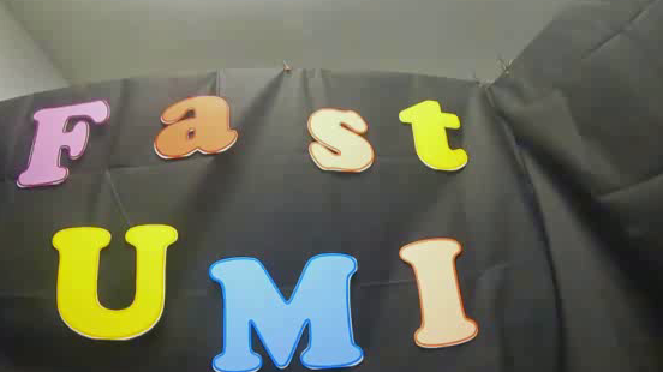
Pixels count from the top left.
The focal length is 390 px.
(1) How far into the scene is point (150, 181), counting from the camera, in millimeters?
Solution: The depth is 990 mm.
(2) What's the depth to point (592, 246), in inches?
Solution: About 33.6 in.
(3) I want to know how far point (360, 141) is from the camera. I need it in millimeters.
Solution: Roughly 1163 mm from the viewpoint.
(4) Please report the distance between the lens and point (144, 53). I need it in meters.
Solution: About 2.624 m from the camera.
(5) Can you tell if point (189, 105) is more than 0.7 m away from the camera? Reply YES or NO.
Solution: YES
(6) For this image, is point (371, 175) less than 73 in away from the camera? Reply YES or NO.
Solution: YES
